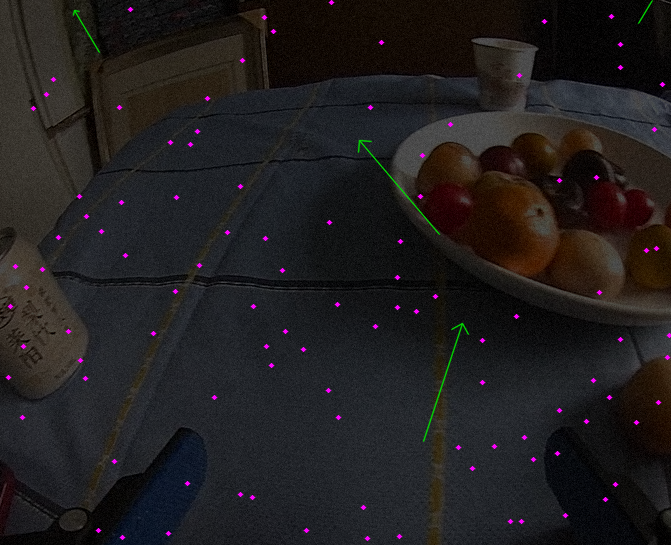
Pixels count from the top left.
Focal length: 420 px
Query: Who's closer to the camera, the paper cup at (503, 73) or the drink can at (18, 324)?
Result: drink can
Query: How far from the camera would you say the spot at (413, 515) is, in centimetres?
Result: 13.7
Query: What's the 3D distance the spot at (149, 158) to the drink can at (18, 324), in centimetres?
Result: 31.9
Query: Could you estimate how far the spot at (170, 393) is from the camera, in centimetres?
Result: 19.8
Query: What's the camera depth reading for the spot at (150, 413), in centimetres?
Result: 19.0
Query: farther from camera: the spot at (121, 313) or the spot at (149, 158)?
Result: spot at (149, 158)
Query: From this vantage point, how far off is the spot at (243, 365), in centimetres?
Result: 20.6
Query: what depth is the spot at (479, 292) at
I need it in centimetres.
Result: 22.0
